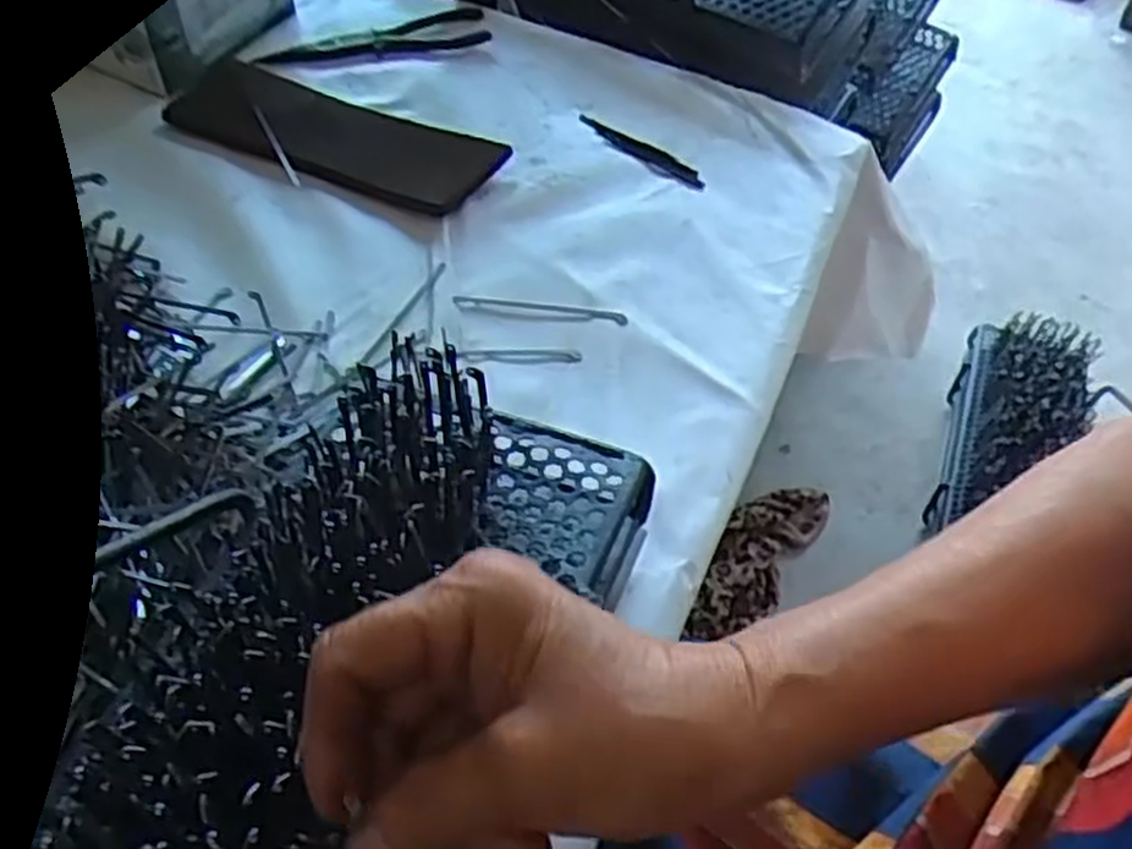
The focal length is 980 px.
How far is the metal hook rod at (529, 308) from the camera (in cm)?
62.0
